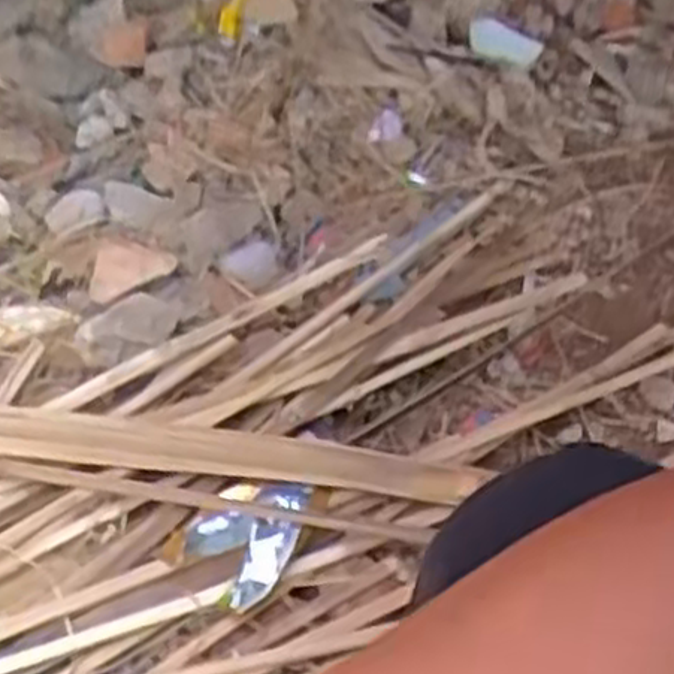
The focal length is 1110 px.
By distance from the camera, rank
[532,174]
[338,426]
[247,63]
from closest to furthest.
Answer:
[338,426]
[532,174]
[247,63]

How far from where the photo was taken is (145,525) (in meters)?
0.885

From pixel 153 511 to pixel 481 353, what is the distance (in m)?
0.347

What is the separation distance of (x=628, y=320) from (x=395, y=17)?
18.99 inches

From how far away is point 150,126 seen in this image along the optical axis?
4.250 feet

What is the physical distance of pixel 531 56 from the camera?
52.31 inches

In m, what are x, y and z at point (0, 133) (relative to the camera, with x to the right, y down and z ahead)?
(-0.388, -0.230, 1.334)

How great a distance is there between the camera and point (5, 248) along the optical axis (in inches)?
47.43

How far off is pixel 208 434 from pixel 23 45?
0.735 metres

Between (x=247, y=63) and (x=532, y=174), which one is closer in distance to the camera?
(x=532, y=174)

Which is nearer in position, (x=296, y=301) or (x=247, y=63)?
(x=296, y=301)

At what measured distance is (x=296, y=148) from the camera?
4.112 feet

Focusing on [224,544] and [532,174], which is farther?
[532,174]

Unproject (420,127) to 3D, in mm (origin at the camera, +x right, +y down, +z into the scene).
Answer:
(95, -232, 1295)

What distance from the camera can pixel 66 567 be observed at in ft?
2.944

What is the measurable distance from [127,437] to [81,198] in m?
0.385

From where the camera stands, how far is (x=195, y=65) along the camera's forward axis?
1.402m

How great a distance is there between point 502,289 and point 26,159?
56.5 centimetres

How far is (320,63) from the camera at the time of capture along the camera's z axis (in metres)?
1.325

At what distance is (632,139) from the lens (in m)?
1.282

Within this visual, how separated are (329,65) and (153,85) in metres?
0.207

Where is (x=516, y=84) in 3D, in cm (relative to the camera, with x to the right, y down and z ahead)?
(20.5, -28.3, 130.9)

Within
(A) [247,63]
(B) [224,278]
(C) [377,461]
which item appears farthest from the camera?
(A) [247,63]
